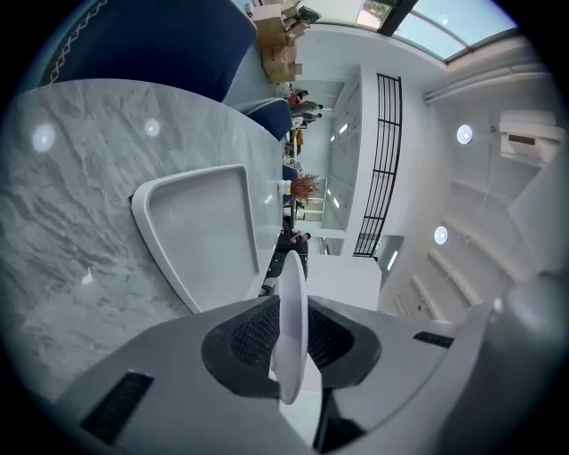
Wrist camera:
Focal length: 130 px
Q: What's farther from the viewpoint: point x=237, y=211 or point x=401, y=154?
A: Point x=401, y=154, it's more distant.
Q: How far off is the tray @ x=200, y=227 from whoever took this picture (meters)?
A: 0.21 metres or so.
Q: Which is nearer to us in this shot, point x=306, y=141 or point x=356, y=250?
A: Pretty sure it's point x=356, y=250.
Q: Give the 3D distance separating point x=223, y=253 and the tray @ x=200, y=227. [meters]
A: 0.09 metres
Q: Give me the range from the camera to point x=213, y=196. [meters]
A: I'd estimate 0.23 metres.
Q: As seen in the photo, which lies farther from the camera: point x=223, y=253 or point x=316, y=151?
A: Point x=316, y=151 sits farther back.
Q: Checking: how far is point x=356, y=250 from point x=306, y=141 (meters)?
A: Approximately 5.22 metres.
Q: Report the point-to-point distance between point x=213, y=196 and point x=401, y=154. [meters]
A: Somewhere around 4.81 metres.
